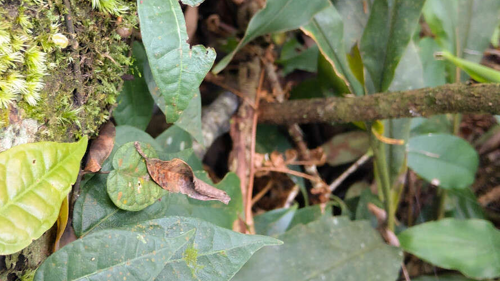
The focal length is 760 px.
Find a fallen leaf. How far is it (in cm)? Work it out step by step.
Pixel: (182, 178)
Opposite edges: (137, 151), (229, 201)
Size in the image = sqrt((229 - 137)^2 + (201 - 151)^2) = 105 px
Actual size: about 4.9 cm
Depth = focal length * actual size / size in the image = 760 * 4.9 / 105 = 35.5 cm
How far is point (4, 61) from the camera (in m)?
0.306
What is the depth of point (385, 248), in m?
0.486
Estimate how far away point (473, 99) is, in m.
0.359
